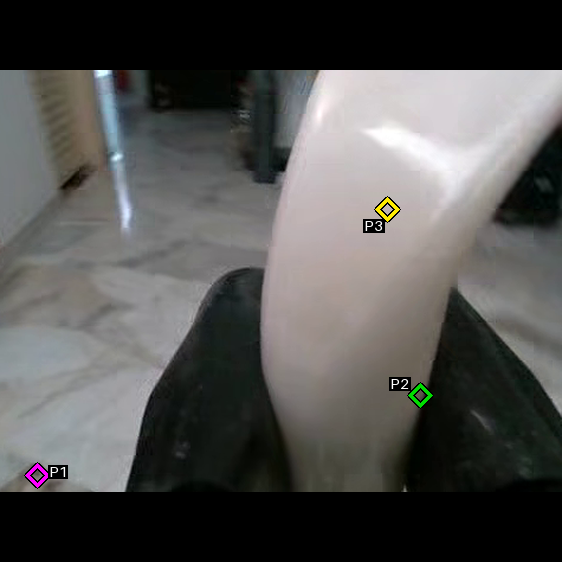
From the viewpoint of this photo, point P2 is 7 cm away.
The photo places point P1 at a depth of 95 cm.
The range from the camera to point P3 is 8 cm.
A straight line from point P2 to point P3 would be 3 cm long.
